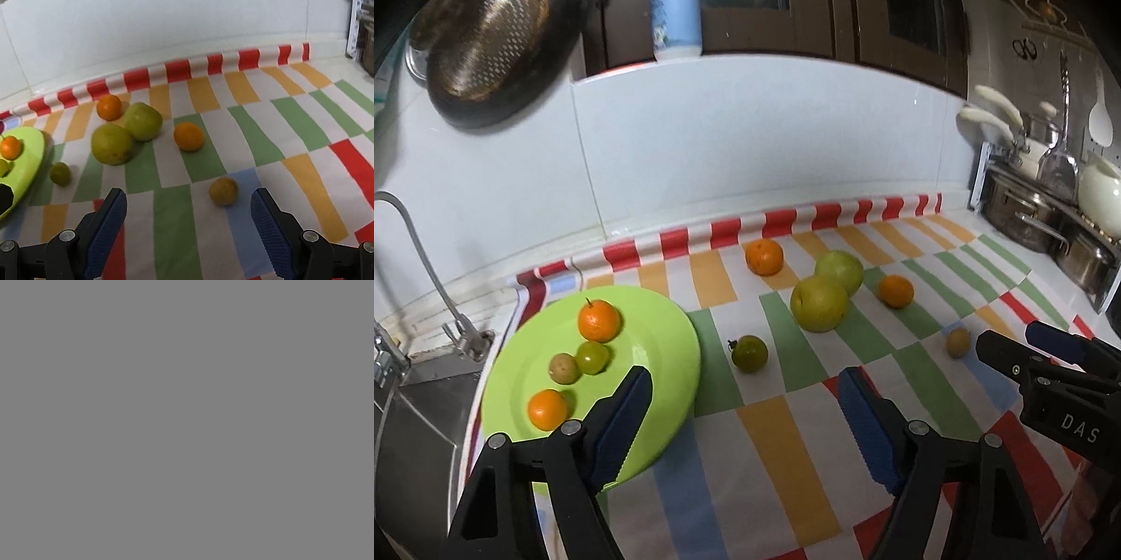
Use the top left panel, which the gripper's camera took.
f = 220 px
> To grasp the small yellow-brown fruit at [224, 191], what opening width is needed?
about 27 millimetres
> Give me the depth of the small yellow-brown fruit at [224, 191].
about 189 millimetres
